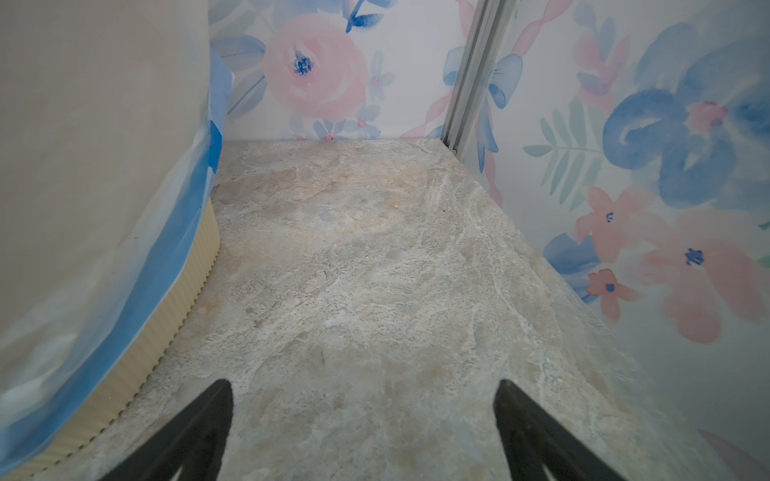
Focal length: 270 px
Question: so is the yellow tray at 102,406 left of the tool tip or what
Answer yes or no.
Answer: Yes.

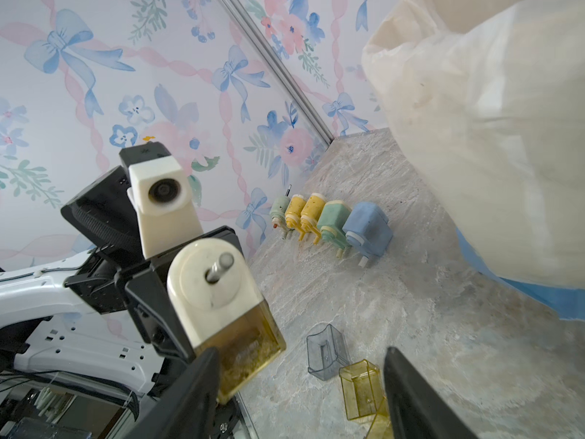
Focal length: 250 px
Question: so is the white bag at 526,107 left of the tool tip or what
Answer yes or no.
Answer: No.

